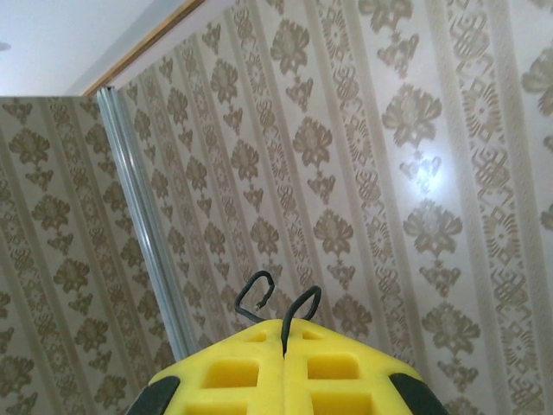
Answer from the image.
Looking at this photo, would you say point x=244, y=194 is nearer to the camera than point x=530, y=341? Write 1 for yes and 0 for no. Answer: 0
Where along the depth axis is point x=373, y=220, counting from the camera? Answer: approx. 45.6 centimetres
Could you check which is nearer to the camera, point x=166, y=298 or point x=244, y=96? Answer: point x=244, y=96
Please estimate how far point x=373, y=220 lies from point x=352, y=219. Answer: approx. 3.1 centimetres
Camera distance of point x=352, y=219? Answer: approx. 47.5 centimetres
